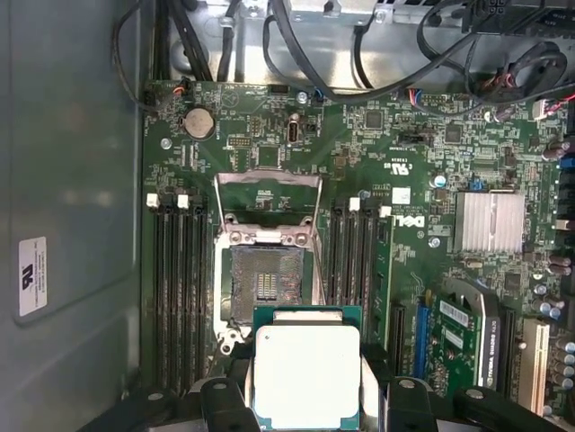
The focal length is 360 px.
Is the open socket at <267, 283> farther from the camera than pixel <325, 416>, or is it the other way around?
Answer:
The open socket at <267, 283>.
Find the real distance, not the image one, between the motherboard at <422, 181> and the cpu at <305, 373>.
Answer:
17.5 centimeters.
Along the viewing direction, how far away is pixel <274, 386>?
Answer:
13.7 centimeters.
Between the motherboard at <422, 181> and the cpu at <305, 373>, which is nearer the lens?
Answer:
The cpu.
How far is pixel <264, 299> from where the picture was taken?
Answer:
25.7 centimeters.
Distance of pixel <229, 146> from the lens?
Answer:
25.3 centimeters.
Depth reading at pixel <568, 198>?
Answer:
26.0 centimeters.
